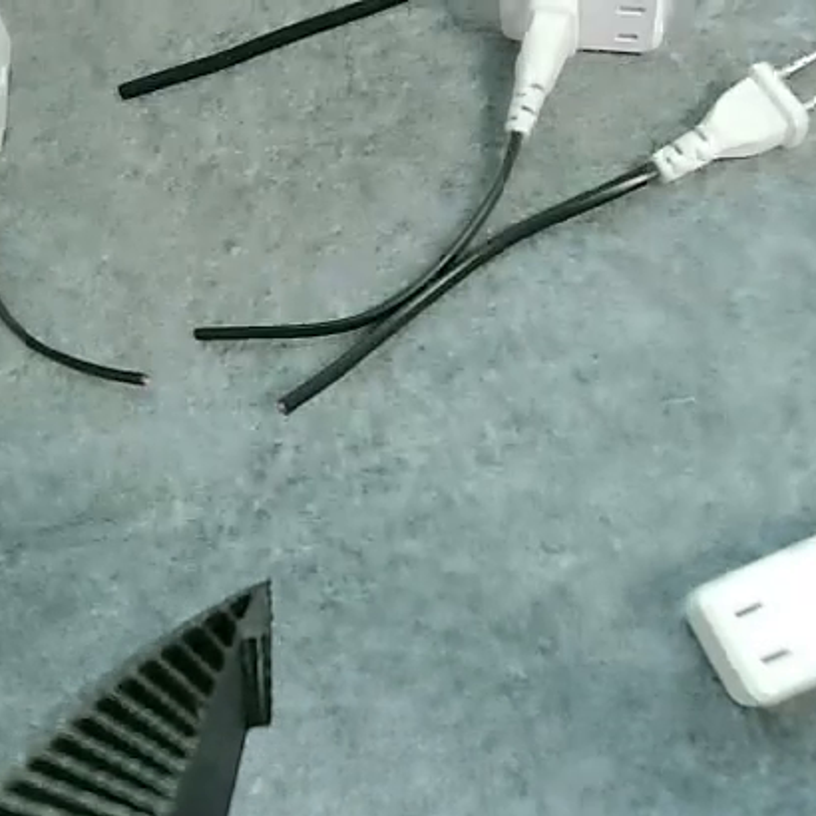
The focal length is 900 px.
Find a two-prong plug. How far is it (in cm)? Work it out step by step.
Pixel: (761, 114)
Edges: (725, 96), (772, 148)
Span in pixels = √((772 − 725)² + (148 − 96)²) = 70 px
True span ≈ 1.9 cm
Distance from the camera = focal length × true span / span in pixels = 900 × 1.9 / 70 = 24.4 cm
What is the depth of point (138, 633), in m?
0.266
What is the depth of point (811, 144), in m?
0.253
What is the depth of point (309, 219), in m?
0.288
